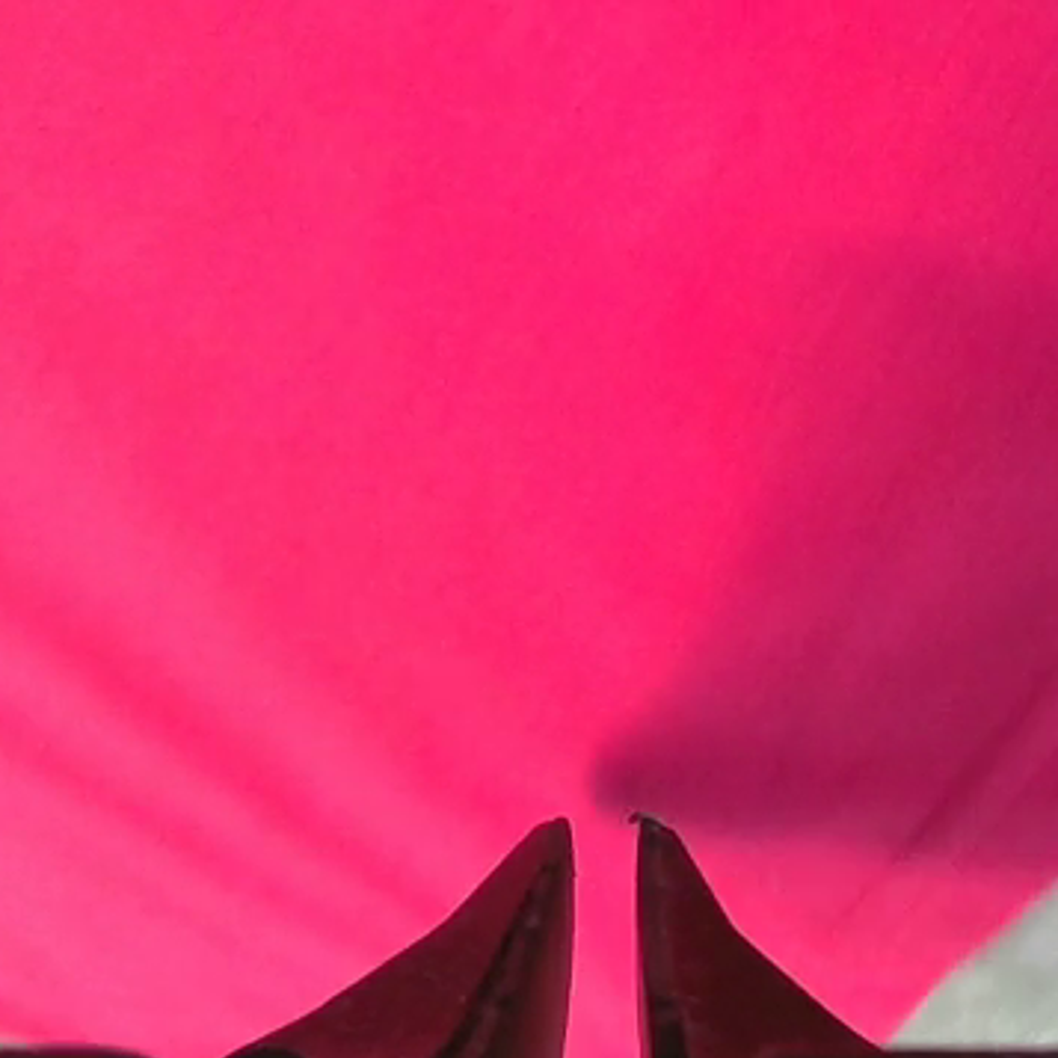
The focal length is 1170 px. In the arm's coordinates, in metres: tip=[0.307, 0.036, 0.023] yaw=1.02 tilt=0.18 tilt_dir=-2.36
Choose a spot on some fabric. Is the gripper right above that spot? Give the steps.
Fabric: pixel (416, 389)
Spot straight below the gripper: (622, 771)
Gap right in the picture ≈ -0.019 m
Gap up in the picture ≈ 0.058 m
Picture right, in the arm's axes = (cos(yaw), sin(yaw)) = (cos(1.02), sin(1.02)) = (0.523, 0.852)
Picture up, in the arm's axes = (-sin(yaw), cos(yaw)) = (-0.852, 0.523)
Move = gap right × picture right + gap up × picture up = -0.019 × (0.523, 0.852) + 0.058 × (-0.852, 0.523) = (-0.059, 0.014) m
Goal = tip + move = (0.307, 0.036) + (-0.059, 0.014) = (0.248, 0.050) m
Distance to move = √((-0.059)² + 0.014²) = 0.061 m
Lined up (within 0.02 m)? 0.061 ≥ 0.02, so no
